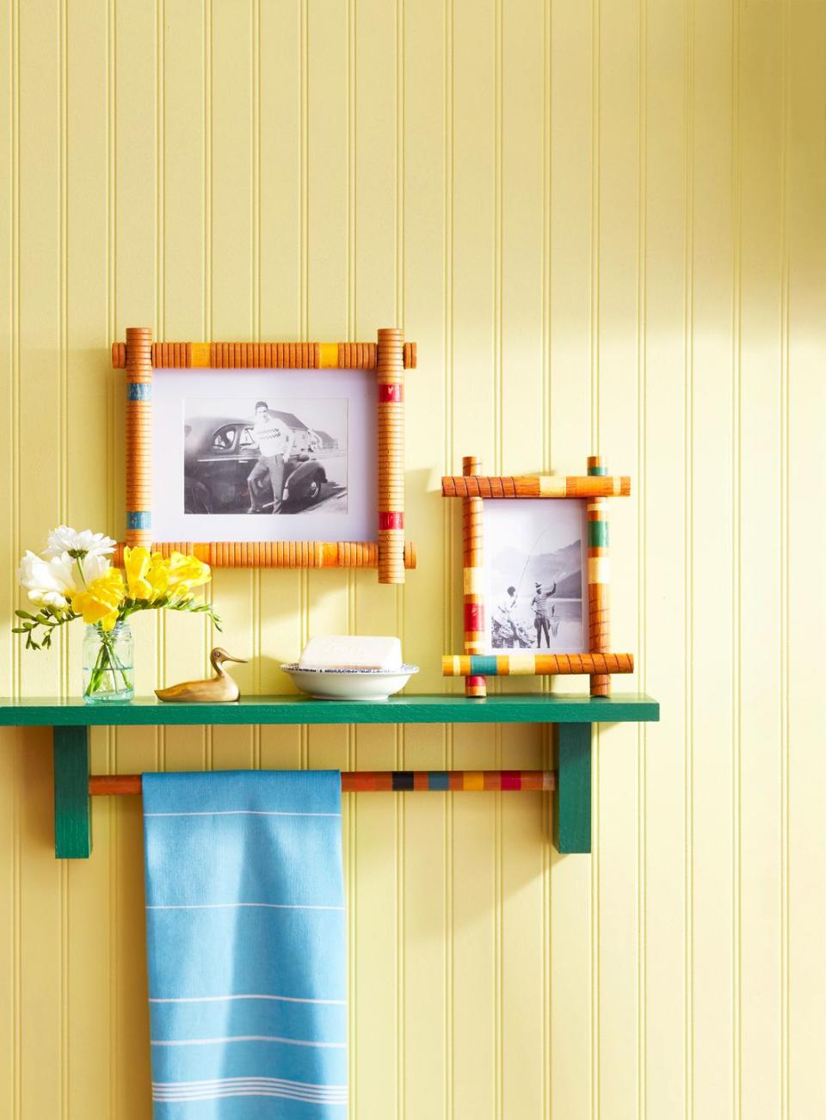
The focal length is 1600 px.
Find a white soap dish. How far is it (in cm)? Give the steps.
Location: (350, 681)
Edges: (292, 681), (417, 672)
Apparent size = √((417 - 292)² + (681 - 672)²) = 125 px
Physical size ≈ 12.7 cm
Distance = focal length · physical size / apparent size = 1600 · 12.7 / 125 = 162.6 cm
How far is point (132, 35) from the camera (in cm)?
173.5
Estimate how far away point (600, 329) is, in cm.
174.3
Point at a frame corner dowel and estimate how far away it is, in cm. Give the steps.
Location: (391, 452)
Edges: (389, 327), (391, 582)
Apparent size = √((391 - 389)² + (582 - 327)²) = 255 px
Physical size ≈ 27.1 cm
Distance = focal length · physical size / apparent size = 1600 · 27.1 / 255 = 170.0 cm
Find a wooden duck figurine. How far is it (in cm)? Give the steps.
Location: (206, 686)
Edges: (158, 699), (245, 663)
Apparent size = √((245 - 158)² + (699 - 663)²) = 94 px
Physical size ≈ 9.7 cm
Distance = focal length · physical size / apparent size = 1600 · 9.7 / 94 = 165.1 cm
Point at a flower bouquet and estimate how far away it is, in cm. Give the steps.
Location: (104, 601)
Edges: (15, 612), (210, 604)
Apparent size = √((210 - 15)² + (612 - 604)²) = 195 px
Physical size ≈ 19.8 cm
Distance = focal length · physical size / apparent size = 1600 · 19.8 / 195 = 162.5 cm
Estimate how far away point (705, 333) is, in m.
1.746
